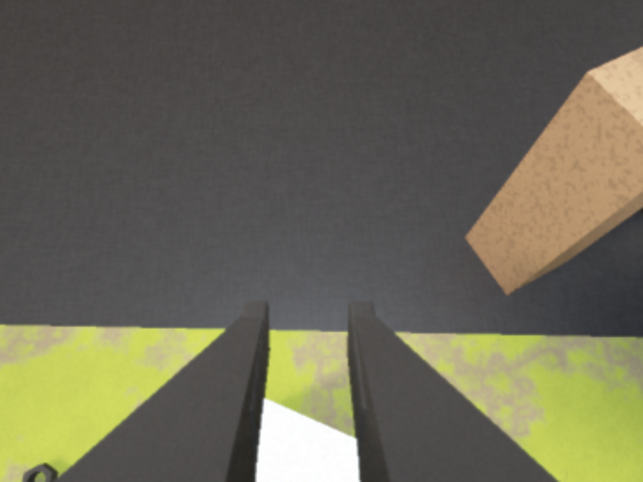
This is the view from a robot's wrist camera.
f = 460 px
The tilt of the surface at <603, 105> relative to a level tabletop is 90°.
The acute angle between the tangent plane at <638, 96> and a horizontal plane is 0°.
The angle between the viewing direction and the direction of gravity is 24°.
